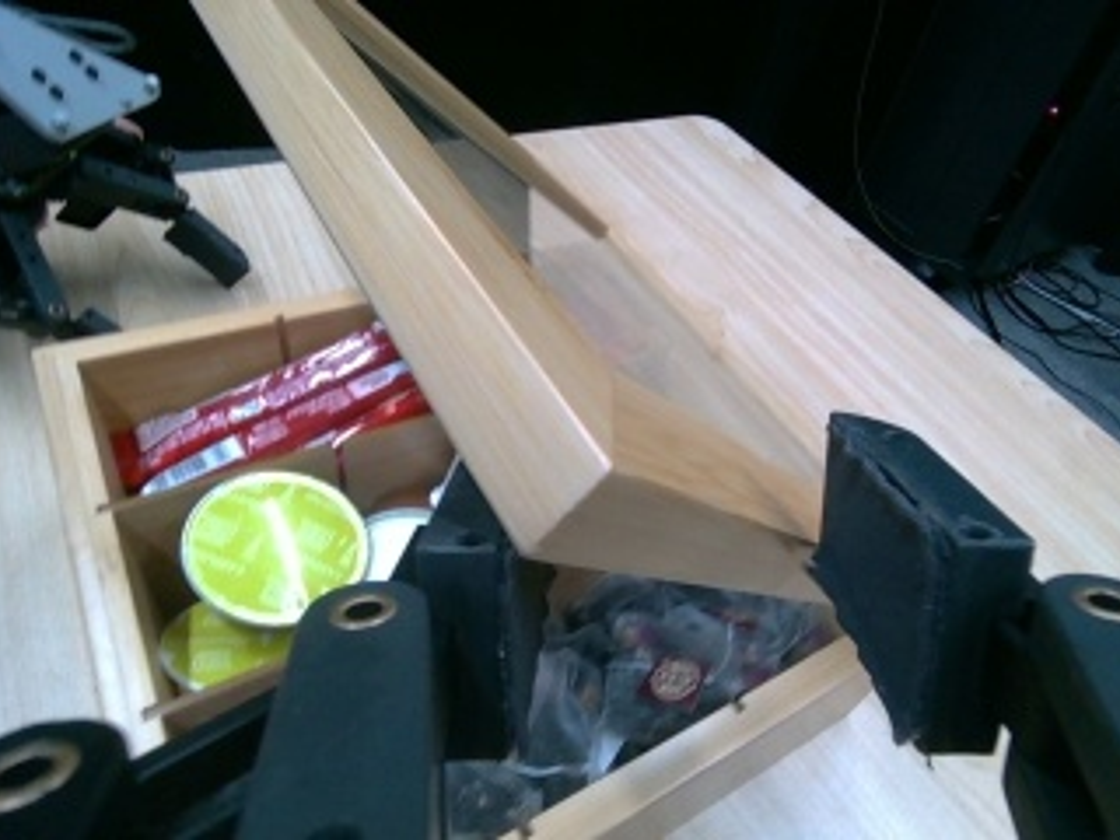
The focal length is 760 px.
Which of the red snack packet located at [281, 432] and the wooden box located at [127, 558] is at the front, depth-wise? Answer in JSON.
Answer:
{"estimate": "wooden box"}
